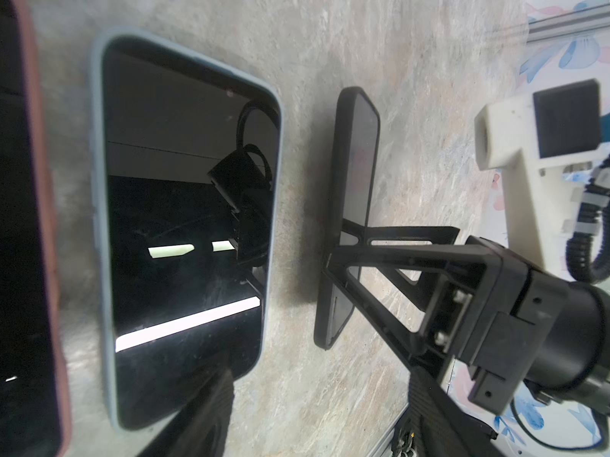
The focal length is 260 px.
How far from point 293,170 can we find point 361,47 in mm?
99

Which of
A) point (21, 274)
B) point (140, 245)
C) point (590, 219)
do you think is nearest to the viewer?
point (21, 274)

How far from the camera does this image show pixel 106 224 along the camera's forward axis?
0.300 feet

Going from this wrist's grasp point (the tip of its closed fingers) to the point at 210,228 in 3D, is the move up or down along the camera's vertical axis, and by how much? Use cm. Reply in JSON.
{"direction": "up", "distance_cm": 5.3}

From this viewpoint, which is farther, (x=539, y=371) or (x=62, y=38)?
(x=539, y=371)

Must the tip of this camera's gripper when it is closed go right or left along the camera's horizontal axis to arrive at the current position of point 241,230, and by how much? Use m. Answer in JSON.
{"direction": "left", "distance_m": 0.036}

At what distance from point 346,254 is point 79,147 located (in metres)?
0.117

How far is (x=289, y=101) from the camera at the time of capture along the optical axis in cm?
14.6

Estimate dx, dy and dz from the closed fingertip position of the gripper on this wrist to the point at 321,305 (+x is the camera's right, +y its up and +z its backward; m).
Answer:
(0.005, 0.009, -0.062)

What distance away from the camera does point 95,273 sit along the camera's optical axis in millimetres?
101

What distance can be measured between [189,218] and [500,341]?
5.58 inches

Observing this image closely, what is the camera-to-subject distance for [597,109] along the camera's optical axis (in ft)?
0.352

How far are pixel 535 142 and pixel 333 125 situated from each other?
11.2 cm

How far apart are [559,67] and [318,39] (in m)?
0.731

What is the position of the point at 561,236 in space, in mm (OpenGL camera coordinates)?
(133, -4, -124)

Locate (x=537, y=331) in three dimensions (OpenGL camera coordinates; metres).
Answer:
(0.097, -0.040, -0.100)

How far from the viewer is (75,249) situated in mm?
96

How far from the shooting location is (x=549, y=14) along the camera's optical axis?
20.81 inches

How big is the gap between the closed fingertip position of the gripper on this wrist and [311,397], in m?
0.158

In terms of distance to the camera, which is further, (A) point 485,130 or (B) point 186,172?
(A) point 485,130

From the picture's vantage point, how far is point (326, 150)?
17.5cm

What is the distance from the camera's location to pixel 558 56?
1.800 ft

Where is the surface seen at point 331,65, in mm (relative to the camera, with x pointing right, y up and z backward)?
(17, 96, -163)

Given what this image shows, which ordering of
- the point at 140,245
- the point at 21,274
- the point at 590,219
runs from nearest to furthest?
the point at 21,274 < the point at 140,245 < the point at 590,219

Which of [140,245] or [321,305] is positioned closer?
[140,245]

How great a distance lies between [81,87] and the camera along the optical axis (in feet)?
0.291

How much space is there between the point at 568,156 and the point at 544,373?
0.325ft
